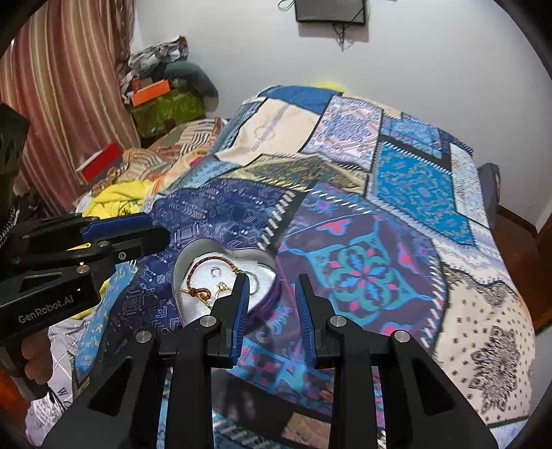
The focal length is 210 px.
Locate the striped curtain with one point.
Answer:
(62, 86)

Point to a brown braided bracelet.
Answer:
[188,282]

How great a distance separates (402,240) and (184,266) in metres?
0.25

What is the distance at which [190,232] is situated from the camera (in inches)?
9.83

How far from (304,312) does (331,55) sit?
54.58 inches

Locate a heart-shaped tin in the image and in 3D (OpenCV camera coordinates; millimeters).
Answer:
(197,247), at (-73, 19, 208)

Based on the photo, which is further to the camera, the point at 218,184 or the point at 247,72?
the point at 247,72

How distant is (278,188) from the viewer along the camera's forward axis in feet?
0.90

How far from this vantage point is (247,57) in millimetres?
1112

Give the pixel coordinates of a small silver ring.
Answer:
(216,272)

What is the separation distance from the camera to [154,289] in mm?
207

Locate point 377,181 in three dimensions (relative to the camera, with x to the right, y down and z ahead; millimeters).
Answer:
(215, -93, 375)

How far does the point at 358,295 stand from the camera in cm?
17.7

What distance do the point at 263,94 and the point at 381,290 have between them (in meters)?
0.64

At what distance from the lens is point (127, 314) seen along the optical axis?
0.600 ft

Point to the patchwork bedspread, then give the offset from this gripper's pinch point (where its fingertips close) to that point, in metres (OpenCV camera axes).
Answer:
(362, 242), offset (0.099, -0.022, 0.083)

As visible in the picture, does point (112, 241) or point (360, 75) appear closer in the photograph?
point (112, 241)

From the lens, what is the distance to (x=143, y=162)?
762 mm

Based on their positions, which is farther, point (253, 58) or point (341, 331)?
point (253, 58)

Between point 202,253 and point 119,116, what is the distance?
1.78 metres

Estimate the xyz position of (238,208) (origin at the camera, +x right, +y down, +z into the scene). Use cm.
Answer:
(-3.8, -2.4, 25.9)

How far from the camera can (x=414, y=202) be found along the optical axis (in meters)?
0.35
